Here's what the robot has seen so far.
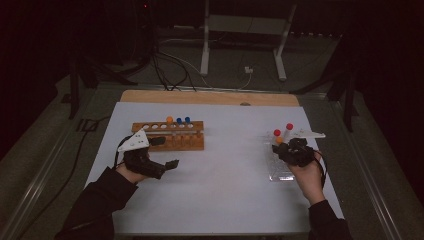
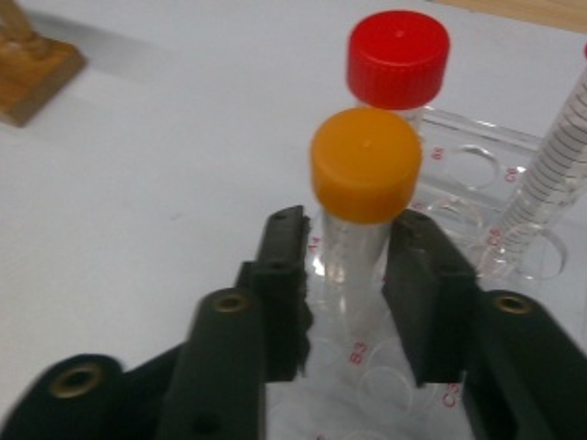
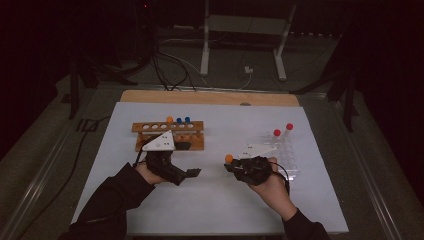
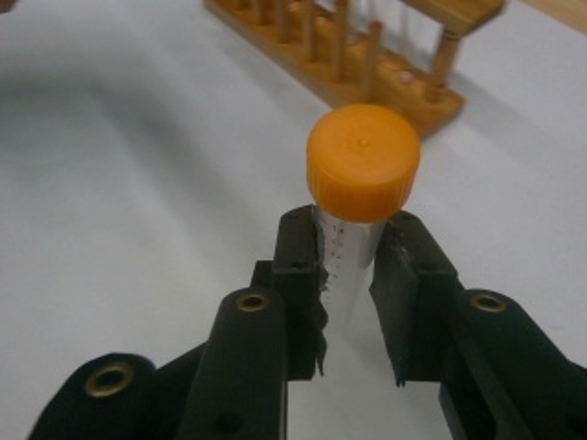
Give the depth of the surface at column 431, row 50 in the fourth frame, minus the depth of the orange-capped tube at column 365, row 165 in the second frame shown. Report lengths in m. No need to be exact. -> 0.27 metres
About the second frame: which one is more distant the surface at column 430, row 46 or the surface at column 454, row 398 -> the surface at column 454, row 398
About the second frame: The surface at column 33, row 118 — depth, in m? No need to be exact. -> approx. 0.26 metres
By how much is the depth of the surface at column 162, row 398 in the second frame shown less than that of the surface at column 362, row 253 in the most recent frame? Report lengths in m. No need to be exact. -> 0.02 metres
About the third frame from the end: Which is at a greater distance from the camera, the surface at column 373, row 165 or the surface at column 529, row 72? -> the surface at column 529, row 72
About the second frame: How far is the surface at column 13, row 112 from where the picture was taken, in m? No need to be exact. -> approx. 0.25 metres
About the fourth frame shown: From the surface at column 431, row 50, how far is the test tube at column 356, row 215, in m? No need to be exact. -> approx. 0.32 metres
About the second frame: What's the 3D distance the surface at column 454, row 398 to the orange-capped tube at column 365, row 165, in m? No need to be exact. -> approx. 0.13 metres
